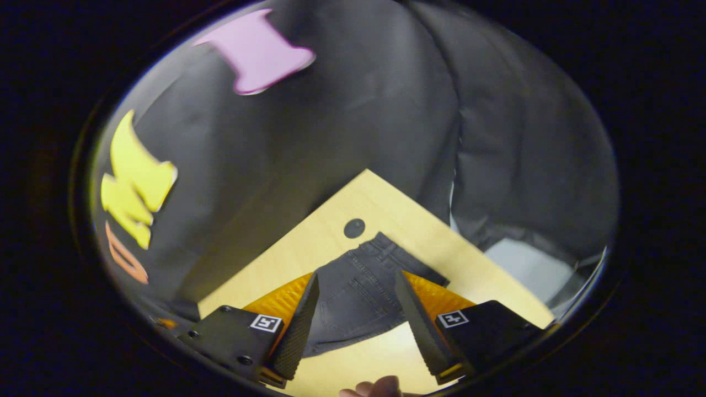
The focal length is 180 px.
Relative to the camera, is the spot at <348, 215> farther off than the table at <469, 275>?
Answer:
Yes.
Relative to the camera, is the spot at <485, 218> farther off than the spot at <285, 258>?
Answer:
Yes.
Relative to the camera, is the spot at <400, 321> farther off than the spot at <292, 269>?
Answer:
No.
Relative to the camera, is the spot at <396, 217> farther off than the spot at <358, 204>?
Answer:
No.
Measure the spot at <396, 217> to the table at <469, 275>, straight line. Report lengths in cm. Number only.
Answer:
17
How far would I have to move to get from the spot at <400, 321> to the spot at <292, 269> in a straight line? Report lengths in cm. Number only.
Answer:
26
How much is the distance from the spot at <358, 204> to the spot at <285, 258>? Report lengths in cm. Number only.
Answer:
23
